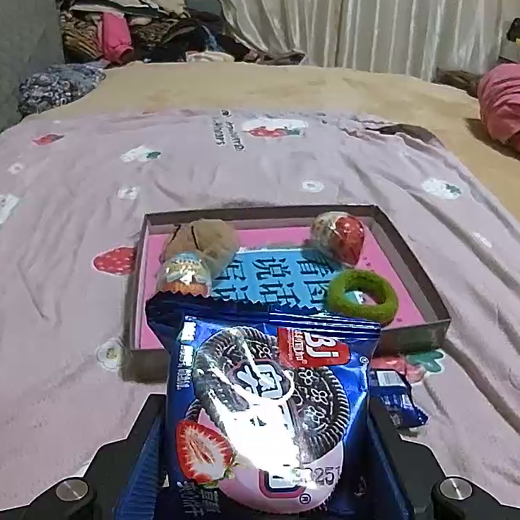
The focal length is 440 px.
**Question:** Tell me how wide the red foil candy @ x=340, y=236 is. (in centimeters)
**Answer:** Around 6.5 centimeters, I'd say.

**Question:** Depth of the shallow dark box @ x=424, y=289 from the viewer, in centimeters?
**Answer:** 45.1 centimeters or so.

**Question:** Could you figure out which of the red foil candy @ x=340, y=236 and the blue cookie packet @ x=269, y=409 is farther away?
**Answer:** My answer is the red foil candy.

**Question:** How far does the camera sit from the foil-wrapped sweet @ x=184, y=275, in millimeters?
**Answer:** About 405 millimeters from the camera.

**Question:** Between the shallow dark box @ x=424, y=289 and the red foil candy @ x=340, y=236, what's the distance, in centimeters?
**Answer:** They're about 11.1 centimeters apart.

